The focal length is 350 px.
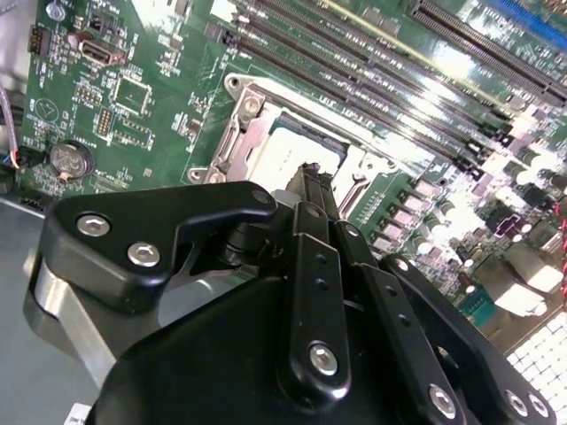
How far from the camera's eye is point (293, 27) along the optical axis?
15.9 centimetres

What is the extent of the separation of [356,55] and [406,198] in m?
0.08

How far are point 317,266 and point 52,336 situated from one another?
0.06 m

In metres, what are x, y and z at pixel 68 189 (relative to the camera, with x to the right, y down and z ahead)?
(-0.128, -0.012, 0.208)

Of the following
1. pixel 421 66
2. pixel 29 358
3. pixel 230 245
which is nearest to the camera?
pixel 230 245

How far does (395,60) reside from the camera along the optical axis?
16.5 centimetres

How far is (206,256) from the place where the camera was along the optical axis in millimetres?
108

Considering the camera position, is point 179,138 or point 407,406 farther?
point 179,138

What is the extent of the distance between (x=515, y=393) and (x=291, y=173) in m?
0.13

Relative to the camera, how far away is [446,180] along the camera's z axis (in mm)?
196

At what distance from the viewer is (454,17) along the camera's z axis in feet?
0.49

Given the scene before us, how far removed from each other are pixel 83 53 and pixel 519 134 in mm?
211

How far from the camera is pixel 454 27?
0.496 feet

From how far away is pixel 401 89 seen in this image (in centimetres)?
17.1

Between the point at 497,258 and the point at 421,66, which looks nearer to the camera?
the point at 421,66

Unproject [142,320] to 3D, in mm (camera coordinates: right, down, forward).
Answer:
(-29, 22, 71)

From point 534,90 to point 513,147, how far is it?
0.089ft

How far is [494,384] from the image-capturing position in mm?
82

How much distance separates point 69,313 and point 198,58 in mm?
138

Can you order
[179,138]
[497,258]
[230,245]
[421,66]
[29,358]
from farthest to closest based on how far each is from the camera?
[497,258] > [179,138] > [421,66] > [29,358] > [230,245]

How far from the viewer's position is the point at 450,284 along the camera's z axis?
0.759 feet

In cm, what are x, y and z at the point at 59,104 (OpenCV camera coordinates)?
(-11.8, -5.6, 18.4)

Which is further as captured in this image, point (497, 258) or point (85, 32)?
point (497, 258)
